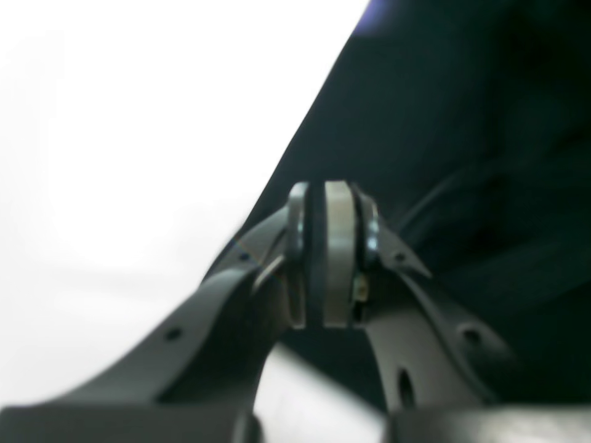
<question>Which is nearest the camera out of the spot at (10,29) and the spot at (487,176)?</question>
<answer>the spot at (487,176)</answer>
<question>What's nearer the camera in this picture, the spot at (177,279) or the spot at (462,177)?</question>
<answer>the spot at (462,177)</answer>
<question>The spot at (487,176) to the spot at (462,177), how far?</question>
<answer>1.4 cm</answer>
